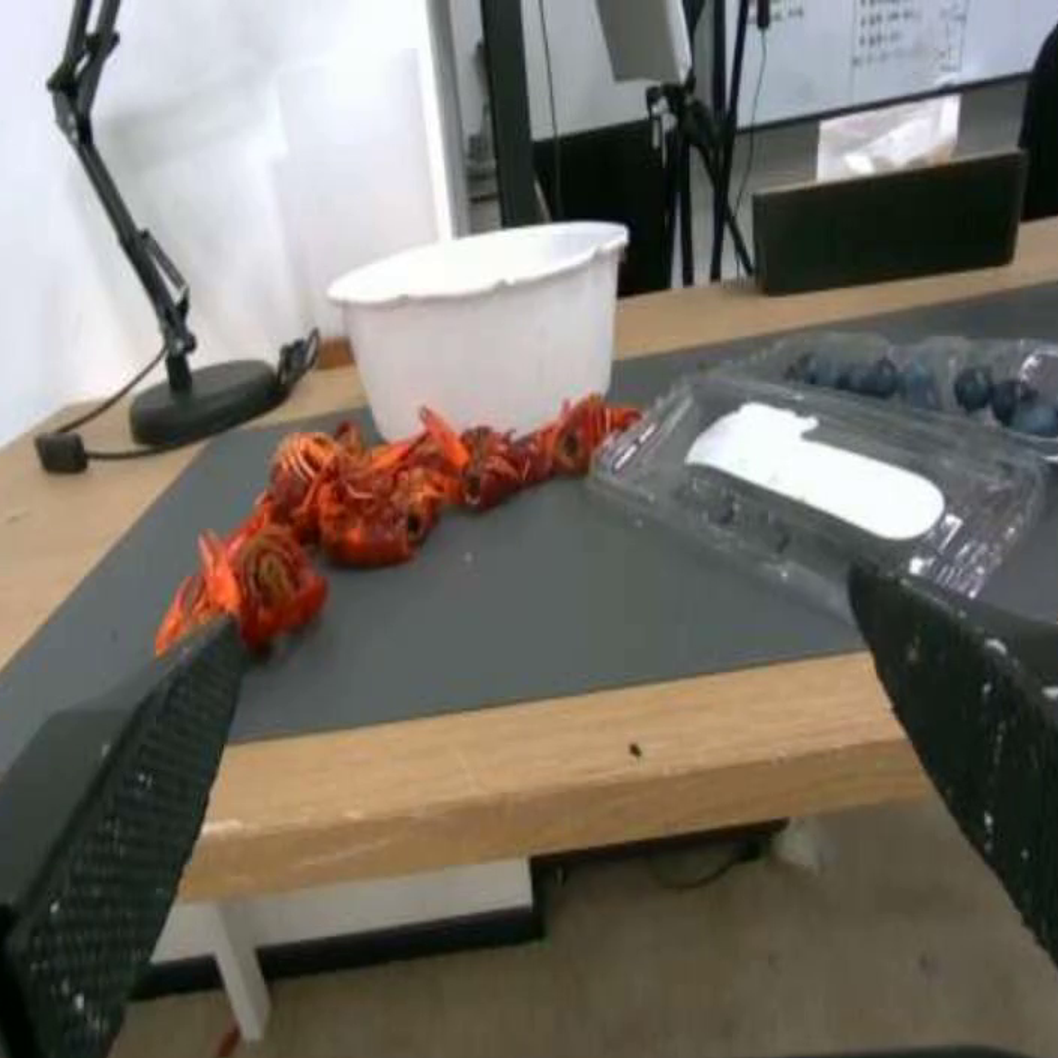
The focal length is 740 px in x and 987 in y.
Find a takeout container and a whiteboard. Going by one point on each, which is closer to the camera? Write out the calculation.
Takeout container: at (488, 327), depth ≈ 46.5 cm
Whiteboard: at (838, 54), depth ≈ 231.8 cm
Depths: 46.5 < 231.8
Answer: takeout container
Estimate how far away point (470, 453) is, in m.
0.44
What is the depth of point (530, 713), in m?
0.28
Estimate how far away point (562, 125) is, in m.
2.58
